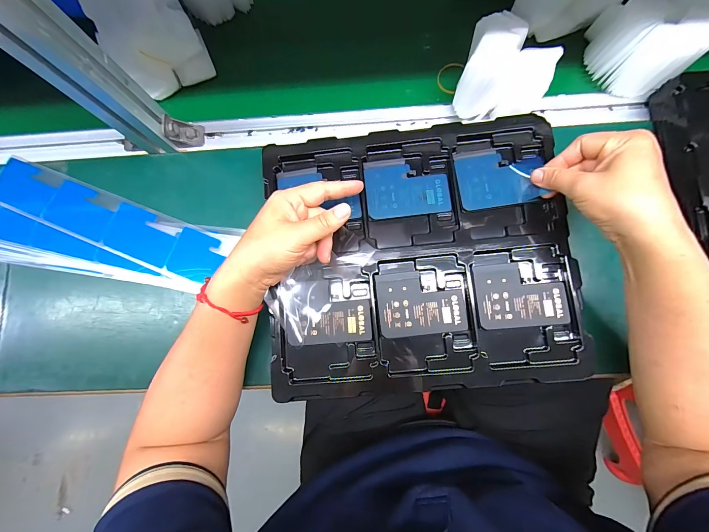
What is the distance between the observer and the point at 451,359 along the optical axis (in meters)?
0.31

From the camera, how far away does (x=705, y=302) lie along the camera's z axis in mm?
238

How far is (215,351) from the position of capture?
29.5cm

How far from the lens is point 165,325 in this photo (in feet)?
1.24

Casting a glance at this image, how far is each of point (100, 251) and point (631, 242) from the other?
56.6 centimetres

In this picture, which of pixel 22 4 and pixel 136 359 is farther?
pixel 136 359

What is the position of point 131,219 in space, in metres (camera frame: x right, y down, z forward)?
(-0.280, -0.059, 0.390)

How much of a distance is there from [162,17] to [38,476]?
4.854ft

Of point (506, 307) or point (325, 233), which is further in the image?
point (506, 307)

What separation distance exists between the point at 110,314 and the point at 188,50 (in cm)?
34.7

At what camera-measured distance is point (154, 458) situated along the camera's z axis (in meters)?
0.30

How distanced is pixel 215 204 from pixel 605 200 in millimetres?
411

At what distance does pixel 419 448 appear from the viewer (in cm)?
36.4

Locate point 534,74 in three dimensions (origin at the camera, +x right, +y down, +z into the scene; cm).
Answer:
(20.4, -21.7, 35.2)

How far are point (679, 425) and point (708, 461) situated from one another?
0.03m

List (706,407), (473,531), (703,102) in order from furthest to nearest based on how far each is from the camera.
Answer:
(703,102)
(706,407)
(473,531)

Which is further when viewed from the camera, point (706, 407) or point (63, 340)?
point (63, 340)

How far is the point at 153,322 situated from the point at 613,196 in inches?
19.41

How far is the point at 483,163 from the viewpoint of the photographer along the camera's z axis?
343 mm

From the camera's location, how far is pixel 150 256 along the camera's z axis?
0.38m

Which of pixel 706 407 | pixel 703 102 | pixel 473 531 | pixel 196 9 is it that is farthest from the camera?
pixel 196 9

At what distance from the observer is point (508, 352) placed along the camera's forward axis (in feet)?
1.02

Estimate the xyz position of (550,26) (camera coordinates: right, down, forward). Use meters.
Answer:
(0.246, -0.300, 0.390)
